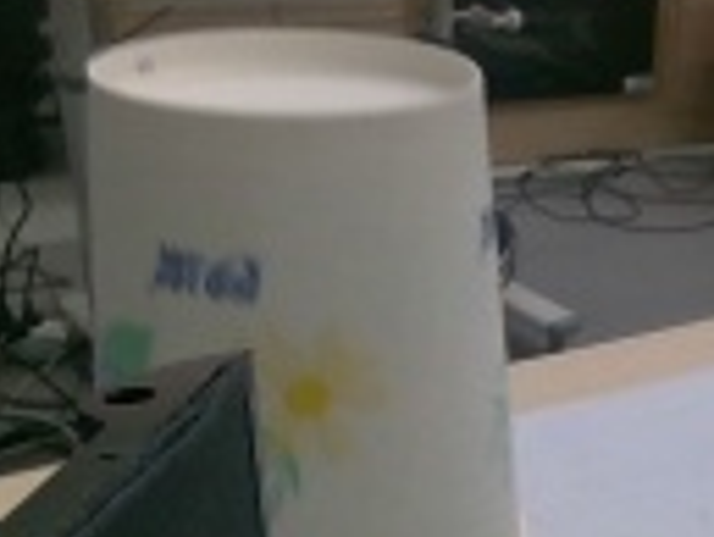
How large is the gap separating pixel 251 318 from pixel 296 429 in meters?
0.016

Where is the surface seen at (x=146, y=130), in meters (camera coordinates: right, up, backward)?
(-0.024, 0.016, -0.157)

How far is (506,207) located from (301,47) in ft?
8.155

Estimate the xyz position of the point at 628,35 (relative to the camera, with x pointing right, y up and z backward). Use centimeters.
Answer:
(66.5, 57.1, -295.6)

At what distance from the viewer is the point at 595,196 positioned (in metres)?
2.713

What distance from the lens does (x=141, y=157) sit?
15.9 cm

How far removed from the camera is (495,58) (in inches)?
113.02

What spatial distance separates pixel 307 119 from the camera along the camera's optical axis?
0.496 feet

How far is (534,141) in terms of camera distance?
293.1cm

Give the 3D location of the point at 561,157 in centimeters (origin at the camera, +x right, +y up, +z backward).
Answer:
(50.4, 27.2, -296.5)

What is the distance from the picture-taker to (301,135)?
0.152m

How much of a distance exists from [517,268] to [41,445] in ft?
3.222

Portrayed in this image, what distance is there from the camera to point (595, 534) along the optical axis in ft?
1.264

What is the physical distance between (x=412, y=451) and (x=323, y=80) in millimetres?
50

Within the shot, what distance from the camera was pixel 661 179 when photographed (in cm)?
282.6

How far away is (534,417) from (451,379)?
298 mm

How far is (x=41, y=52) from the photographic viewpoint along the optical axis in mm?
2753
